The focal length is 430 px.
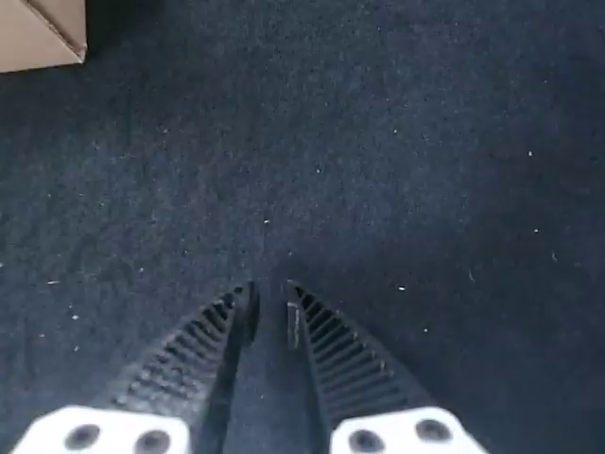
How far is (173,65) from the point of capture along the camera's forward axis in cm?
15.9

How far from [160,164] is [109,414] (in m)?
0.095

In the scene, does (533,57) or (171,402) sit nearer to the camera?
(171,402)

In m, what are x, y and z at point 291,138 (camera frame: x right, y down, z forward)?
(-0.002, -0.030, 0.153)

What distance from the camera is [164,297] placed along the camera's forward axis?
0.141m

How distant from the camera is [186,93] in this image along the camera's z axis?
157 millimetres

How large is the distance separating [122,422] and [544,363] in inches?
4.94

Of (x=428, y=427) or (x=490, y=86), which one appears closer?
(x=428, y=427)

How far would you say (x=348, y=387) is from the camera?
8.9cm

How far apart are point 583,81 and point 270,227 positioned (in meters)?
0.118

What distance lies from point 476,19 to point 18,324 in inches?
7.64

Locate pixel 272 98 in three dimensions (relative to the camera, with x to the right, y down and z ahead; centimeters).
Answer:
(-0.9, -4.5, 15.5)

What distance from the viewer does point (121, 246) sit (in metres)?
0.152

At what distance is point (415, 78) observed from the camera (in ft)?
0.501

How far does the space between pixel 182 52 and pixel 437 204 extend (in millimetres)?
107

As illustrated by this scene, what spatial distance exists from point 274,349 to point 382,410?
5.6 centimetres

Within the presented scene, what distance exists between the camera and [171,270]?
14.7 cm

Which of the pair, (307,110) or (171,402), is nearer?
(171,402)

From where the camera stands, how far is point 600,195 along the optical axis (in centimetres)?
14.1

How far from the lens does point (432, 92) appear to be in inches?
5.97

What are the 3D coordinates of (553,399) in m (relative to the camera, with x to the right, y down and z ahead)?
(0.081, 0.055, 0.135)
